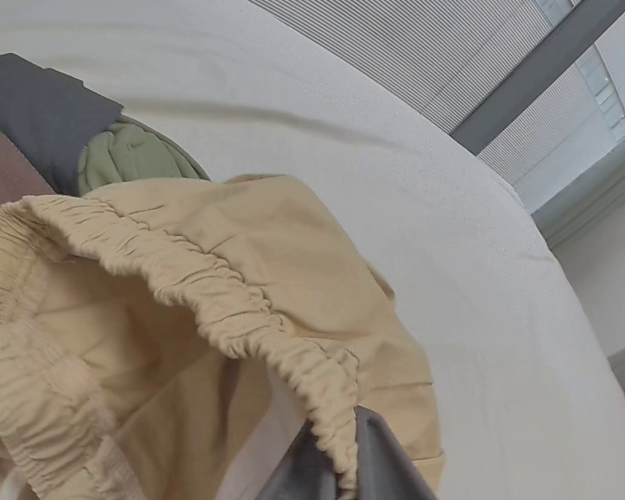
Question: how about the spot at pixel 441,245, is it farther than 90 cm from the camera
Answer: No

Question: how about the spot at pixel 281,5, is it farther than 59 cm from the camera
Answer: Yes

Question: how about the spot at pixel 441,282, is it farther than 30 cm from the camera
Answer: Yes

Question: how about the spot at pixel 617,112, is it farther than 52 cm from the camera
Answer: Yes

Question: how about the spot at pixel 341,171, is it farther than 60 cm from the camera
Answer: No

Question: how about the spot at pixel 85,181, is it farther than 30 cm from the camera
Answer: No

